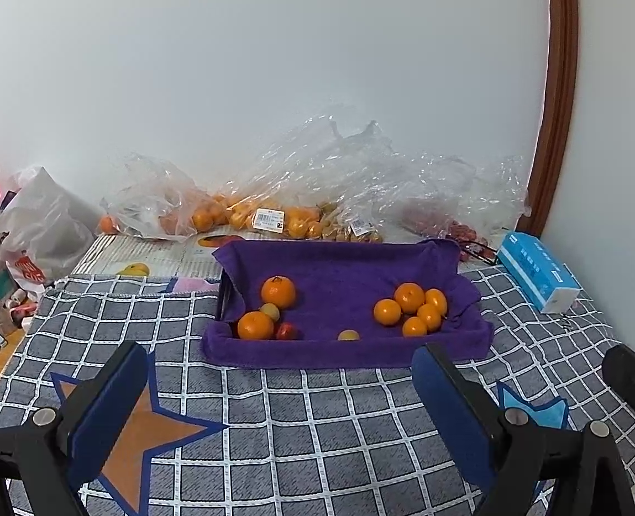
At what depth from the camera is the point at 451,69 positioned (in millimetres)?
576

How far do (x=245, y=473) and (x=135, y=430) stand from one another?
11.2 cm

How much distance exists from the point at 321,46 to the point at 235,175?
11.69 inches

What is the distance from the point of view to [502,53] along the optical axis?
559 mm

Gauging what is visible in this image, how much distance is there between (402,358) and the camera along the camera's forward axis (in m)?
0.367

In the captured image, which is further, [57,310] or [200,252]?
[200,252]

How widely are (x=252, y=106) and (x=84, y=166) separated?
37.8 cm

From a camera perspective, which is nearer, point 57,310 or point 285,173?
point 57,310

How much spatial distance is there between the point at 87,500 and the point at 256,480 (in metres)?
0.151

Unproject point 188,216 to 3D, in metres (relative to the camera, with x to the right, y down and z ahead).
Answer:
(-0.210, -0.067, 0.523)

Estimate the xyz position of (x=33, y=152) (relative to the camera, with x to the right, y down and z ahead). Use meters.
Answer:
(-0.618, -0.235, 0.527)

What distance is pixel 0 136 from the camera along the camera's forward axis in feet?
1.588

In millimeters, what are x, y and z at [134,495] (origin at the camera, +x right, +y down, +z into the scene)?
(-144, 200, 199)

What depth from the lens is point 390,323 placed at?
41.3 cm

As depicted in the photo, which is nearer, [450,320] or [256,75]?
[450,320]

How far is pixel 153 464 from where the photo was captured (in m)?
0.229

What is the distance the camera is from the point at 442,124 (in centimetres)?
63.5

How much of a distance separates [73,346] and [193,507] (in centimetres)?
24.5

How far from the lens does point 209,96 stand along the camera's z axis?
55.1 cm

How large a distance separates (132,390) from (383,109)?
64.3cm

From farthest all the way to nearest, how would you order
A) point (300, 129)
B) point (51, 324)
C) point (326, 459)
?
point (300, 129) > point (51, 324) > point (326, 459)

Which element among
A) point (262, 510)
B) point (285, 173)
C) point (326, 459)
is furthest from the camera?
point (285, 173)

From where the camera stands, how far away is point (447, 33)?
534mm
